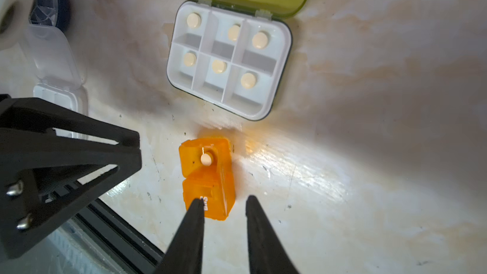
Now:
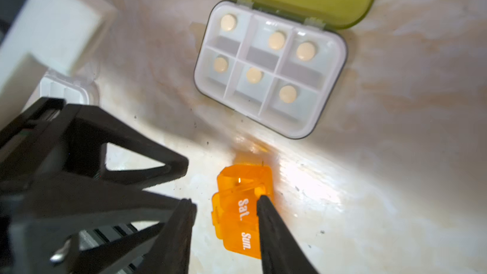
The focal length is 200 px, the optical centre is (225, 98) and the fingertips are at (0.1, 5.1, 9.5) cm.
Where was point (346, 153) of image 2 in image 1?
[303, 131]
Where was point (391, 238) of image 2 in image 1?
[348, 206]
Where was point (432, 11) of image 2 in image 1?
out of view
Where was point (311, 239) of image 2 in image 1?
[280, 214]
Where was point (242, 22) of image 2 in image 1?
[204, 19]
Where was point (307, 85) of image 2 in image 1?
[263, 70]
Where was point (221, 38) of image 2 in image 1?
[189, 35]
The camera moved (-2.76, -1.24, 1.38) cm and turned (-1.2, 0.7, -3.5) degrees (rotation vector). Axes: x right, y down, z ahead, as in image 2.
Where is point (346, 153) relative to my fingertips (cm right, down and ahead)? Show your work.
Match in image 1: (303, 131)
Lens distortion: small
With the camera's turn undone = (303, 131) rotated by (1.2, -0.7, 3.5) degrees = (298, 131)
Disparity in x = 298 - 346 = -48 px
Pixels from centre = 298 - 225 = 73 px
Depth = (focal length * move right - pixels from centre * move ahead) / disparity = (200 * (-2.76) - 73 * 1.38) / (-48) = (-552 - 100.74) / (-48) = -652.74 / (-48) = 13.6 cm
Right of the camera: about 8.3 cm
Down from the camera: about 3.5 cm
From the fingertips = (right, down, depth) - fingertips = (8.3, 3.5, 13.6) - (0.1, 5.1, 9.5) = (8.2, -1.6, 4.1) cm
If I closed now, would that point be between the fingertips? no
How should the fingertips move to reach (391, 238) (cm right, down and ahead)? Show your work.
Match in image 1: (348, 206)
Lens distortion: small
With the camera's turn undone = (348, 206) rotated by (1.2, -0.7, 3.5) degrees = (337, 207)
Disparity in x = 337 - 391 = -54 px
Pixels from centre = 337 - 225 = 112 px
Depth = (focal length * move right - pixels from centre * move ahead) / disparity = (200 * (-2.76) - 112 * 1.38) / (-54) = (-552 - 154.56) / (-54) = -706.56 / (-54) = 13.1 cm
Right of the camera: about 10.9 cm
Down from the camera: about 8.6 cm
From the fingertips = (right, down, depth) - fingertips = (10.9, 8.6, 13.1) - (0.1, 5.1, 9.5) = (10.8, 3.5, 3.6) cm
If I closed now, would that point be between the fingertips? no
